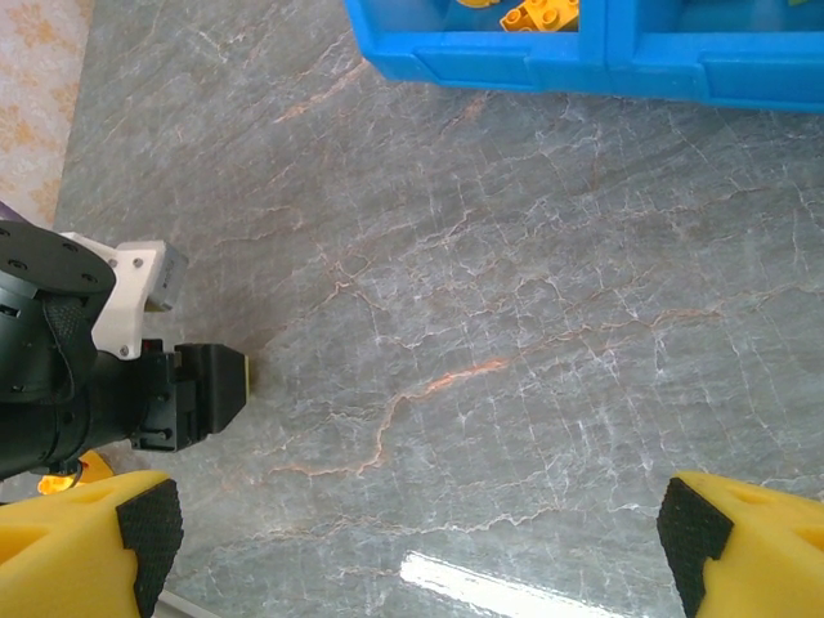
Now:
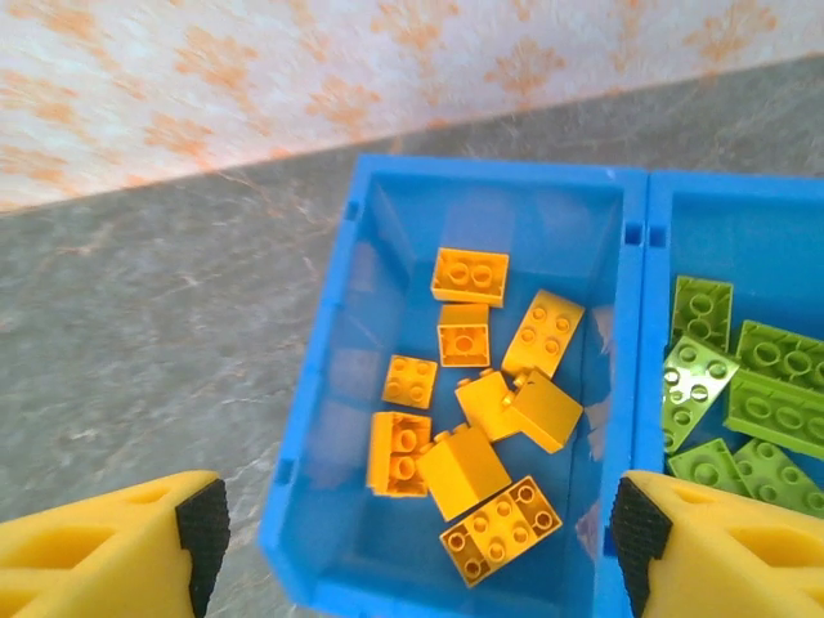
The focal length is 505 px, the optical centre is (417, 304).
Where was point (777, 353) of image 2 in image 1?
out of view
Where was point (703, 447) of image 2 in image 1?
out of view
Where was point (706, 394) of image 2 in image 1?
out of view
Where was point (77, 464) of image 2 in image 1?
[232, 59]
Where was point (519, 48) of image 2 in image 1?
out of view
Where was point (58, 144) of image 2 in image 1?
out of view
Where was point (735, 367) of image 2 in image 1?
out of view
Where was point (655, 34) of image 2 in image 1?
out of view
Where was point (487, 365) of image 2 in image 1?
out of view
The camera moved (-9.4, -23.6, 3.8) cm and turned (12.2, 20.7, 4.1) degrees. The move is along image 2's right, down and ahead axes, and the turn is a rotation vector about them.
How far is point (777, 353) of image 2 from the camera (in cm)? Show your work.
Same point in image 1: out of view, so can't triangulate
Depth by eye ~ 28.7 cm
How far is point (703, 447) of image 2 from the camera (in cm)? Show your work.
Same point in image 1: out of view, so can't triangulate
Depth by eye ~ 27.8 cm
